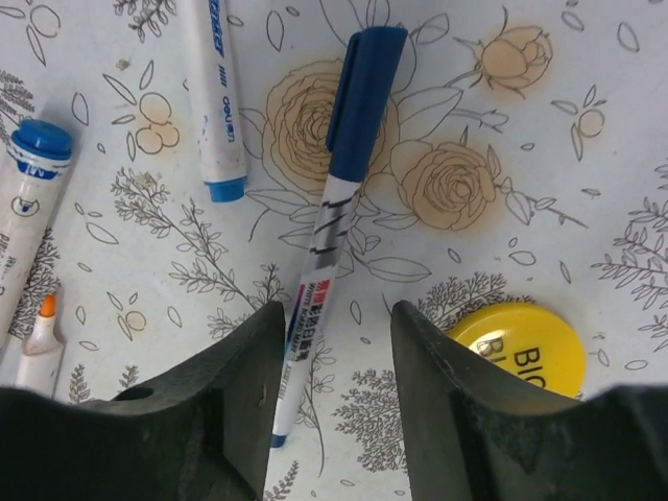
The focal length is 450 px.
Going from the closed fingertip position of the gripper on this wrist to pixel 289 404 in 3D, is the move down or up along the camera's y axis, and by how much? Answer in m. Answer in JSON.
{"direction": "down", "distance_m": 0.035}

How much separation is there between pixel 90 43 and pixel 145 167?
0.04m

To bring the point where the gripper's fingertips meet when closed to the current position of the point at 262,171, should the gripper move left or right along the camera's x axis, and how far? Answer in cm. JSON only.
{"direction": "left", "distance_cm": 2.3}

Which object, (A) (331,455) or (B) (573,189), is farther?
(A) (331,455)

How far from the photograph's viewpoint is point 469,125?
132mm

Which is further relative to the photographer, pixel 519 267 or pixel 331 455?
pixel 331 455

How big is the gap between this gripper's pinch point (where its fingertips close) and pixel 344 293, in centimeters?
0.6

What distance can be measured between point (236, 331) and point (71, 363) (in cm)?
8.8

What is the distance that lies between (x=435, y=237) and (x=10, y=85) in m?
0.14

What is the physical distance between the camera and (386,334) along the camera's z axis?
155 millimetres

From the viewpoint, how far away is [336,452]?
0.564 feet

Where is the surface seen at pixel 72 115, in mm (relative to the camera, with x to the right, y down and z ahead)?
(-78, -40, 135)

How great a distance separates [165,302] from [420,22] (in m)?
0.12

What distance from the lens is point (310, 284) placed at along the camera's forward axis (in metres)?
0.14

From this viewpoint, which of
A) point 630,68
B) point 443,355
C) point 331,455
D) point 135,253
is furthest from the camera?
point 331,455

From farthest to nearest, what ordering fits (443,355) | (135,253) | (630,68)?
(135,253)
(630,68)
(443,355)

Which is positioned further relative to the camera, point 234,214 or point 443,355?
point 234,214

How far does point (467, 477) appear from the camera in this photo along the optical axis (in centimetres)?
6.1

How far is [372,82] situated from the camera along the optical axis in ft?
0.39

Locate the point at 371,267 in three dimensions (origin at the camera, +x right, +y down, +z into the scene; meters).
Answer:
(0.012, 0.006, 0.147)

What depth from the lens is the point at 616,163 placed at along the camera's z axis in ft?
0.44

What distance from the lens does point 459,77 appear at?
0.419 ft

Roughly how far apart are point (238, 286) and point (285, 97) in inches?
2.45

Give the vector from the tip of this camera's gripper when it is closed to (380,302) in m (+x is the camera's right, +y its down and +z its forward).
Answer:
(0.015, -0.003, 0.002)

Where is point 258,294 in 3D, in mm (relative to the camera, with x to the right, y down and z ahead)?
(-25, 15, 152)

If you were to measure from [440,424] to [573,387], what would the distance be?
102 mm

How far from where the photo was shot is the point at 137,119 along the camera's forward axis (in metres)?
0.14
